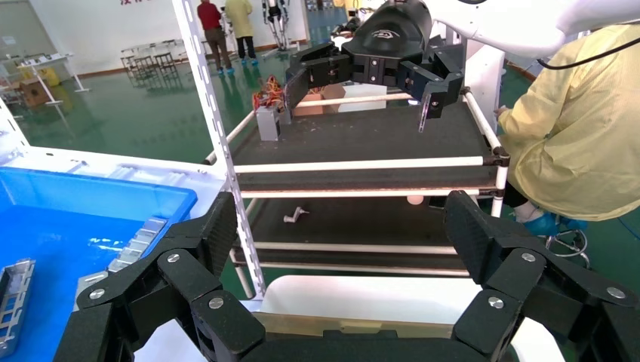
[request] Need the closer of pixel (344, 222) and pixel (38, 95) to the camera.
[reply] pixel (344, 222)
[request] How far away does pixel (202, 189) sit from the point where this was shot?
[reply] roughly 0.621 m
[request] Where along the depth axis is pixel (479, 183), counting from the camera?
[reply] roughly 1.057 m
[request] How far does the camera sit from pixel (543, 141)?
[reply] roughly 1.049 m
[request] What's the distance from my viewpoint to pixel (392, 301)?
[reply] roughly 0.755 m
